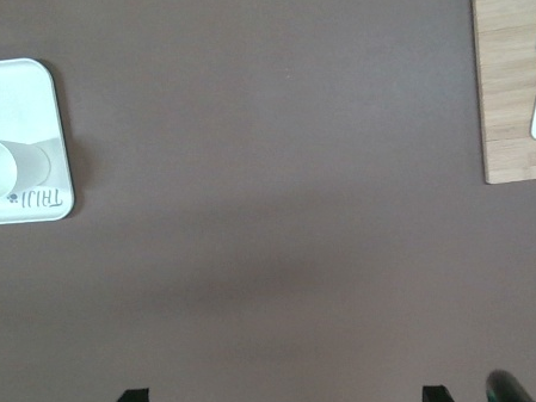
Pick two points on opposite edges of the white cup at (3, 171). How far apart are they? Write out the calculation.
Physical span ≈ 6.8 cm
Endpoints: (3, 141), (3, 196)
Apparent span = 196 − 141 = 55 px
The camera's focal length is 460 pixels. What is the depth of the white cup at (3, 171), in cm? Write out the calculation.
Depth = focal length × physical span ÷ apparent span = 460 × 6.8 ÷ 55 = 56.9 cm
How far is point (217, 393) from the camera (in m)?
0.693
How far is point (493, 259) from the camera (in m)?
0.623
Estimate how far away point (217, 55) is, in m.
0.599
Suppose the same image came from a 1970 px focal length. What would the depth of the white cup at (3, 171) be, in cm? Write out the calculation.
Depth = focal length × physical span ÷ apparent span = 1970 × 6.8 ÷ 55 = 243.6 cm
